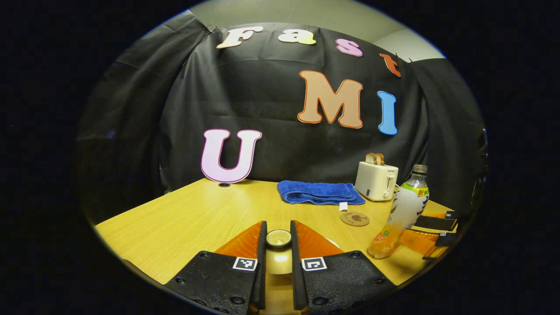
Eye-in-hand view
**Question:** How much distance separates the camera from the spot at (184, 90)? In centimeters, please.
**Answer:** About 57.2 cm

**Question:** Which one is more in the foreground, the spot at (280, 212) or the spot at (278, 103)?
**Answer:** The spot at (280, 212)

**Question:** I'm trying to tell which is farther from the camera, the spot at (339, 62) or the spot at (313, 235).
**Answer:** The spot at (339, 62)

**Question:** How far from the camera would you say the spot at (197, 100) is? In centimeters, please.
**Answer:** About 62.4 cm

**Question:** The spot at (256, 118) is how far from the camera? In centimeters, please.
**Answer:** About 66.2 cm

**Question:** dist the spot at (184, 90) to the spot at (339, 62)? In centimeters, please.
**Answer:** About 91.1 cm

